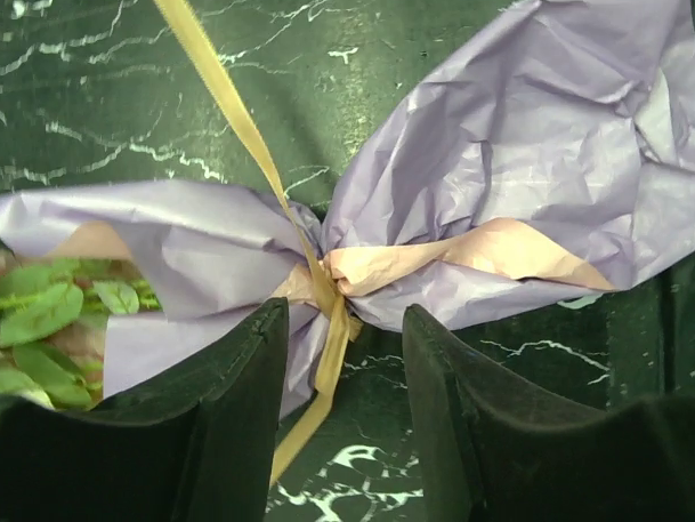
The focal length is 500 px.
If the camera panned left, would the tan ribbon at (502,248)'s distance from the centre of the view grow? yes
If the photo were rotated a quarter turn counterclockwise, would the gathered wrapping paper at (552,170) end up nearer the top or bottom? top
